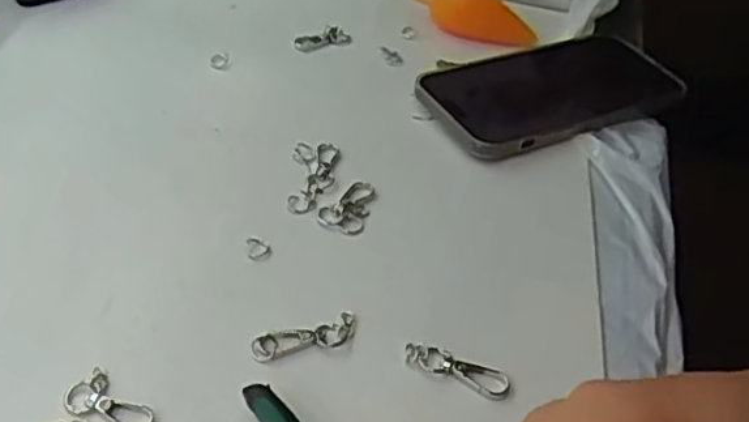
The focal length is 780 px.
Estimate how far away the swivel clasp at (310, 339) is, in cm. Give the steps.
Opposite edges: (251, 353), (356, 325)
True size ≈ 4.8 cm
Size in pixels = √((356 - 251)² + (353 - 325)²) = 109 px
Distance = focal length × true size / size in pixels = 780 × 4.8 / 109 = 34.3 cm
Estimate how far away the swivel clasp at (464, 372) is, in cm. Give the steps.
Opposite edges: (404, 348), (510, 391)
True size ≈ 4.9 cm
Size in pixels = √((510 - 404)² + (391 - 348)²) = 114 px
Distance = focal length × true size / size in pixels = 780 × 4.9 / 114 = 33.5 cm
